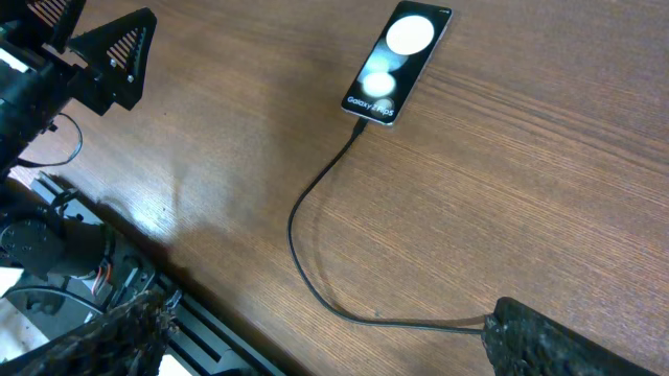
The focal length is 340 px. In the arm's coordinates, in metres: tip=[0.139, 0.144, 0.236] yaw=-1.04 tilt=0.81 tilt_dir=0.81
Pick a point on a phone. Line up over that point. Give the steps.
Phone: at (389, 74)
Where the gripper would land: (407, 308)
Offset right in the image ≈ -0.002 m
Offset up in the image ≈ 0.263 m
Image right, in the arm's axes = (cos(yaw), sin(yaw)) = (cos(-1.04), sin(-1.04)) = (0.506, -0.862)
Image up, in the arm's axes = (-sin(yaw), cos(yaw)) = (0.862, 0.506)
Move = offset right × image right + offset up × image up = -0.002 × (0.506, -0.862) + 0.263 × (0.862, 0.506) = (0.226, 0.135) m
New position = tip + move = (0.139, 0.144) + (0.226, 0.135) = (0.365, 0.279) m
Distance to move = √(0.226² + 0.135²) = 0.263 m
Lined up to begin with (within 0.02 m)? 0.263 ≥ 0.02, so no
